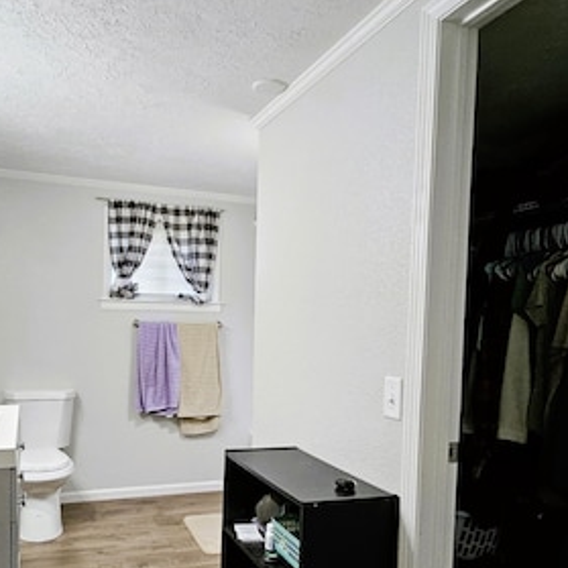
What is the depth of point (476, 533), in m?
2.506
